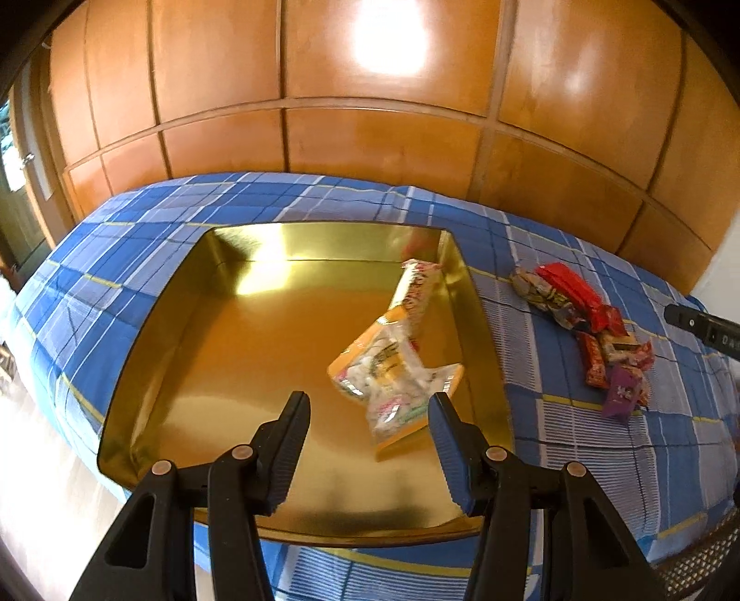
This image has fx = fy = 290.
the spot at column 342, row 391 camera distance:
21.8 cm
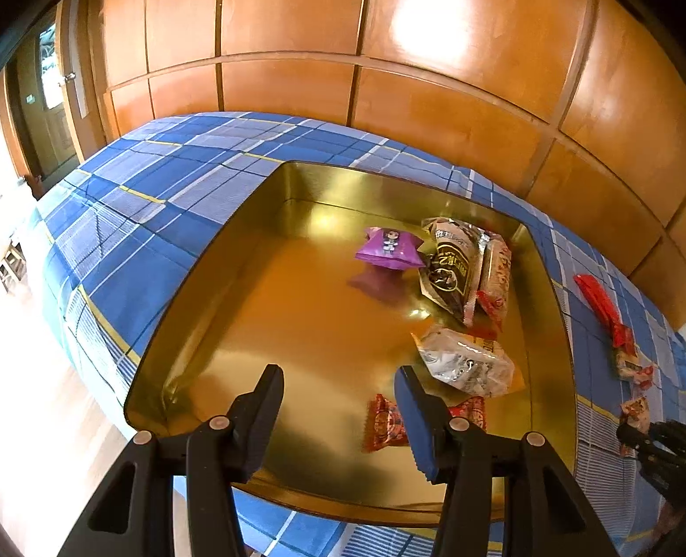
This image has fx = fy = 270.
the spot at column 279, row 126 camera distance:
47.4 cm
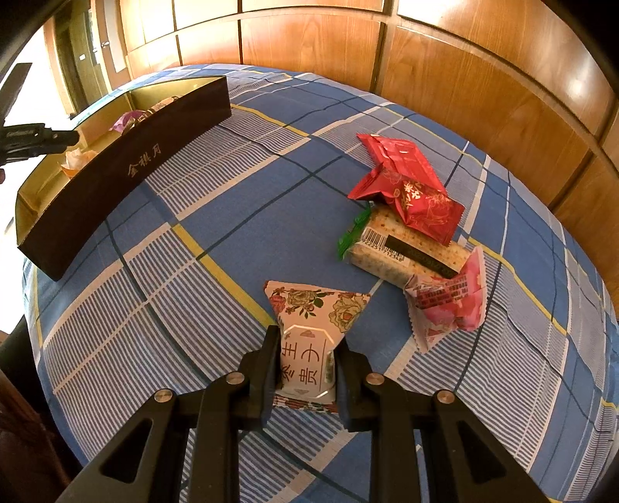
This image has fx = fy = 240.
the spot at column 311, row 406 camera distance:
9.9 cm
